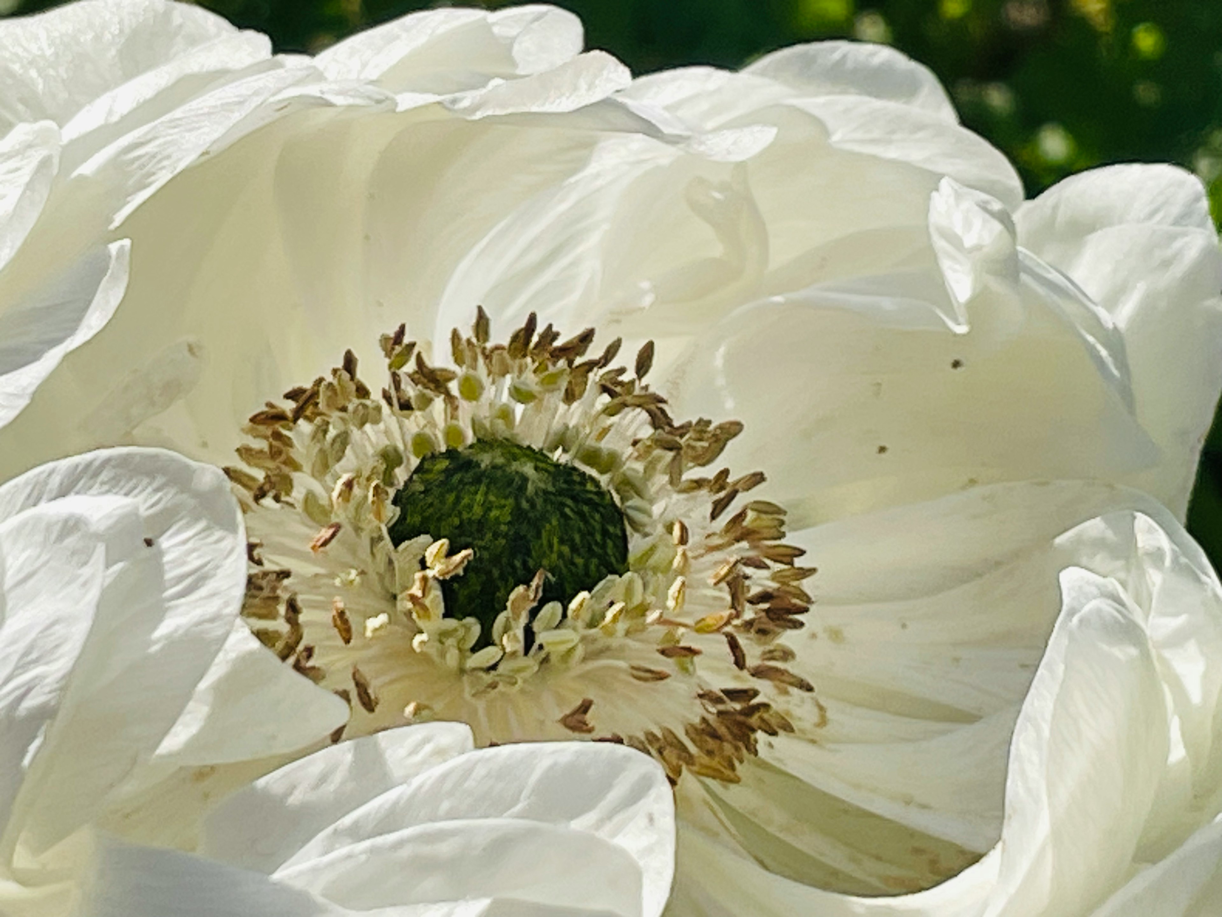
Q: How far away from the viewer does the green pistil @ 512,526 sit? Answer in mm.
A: 135
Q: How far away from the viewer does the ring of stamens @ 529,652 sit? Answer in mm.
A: 135
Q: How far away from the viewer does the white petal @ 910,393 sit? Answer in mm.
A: 142
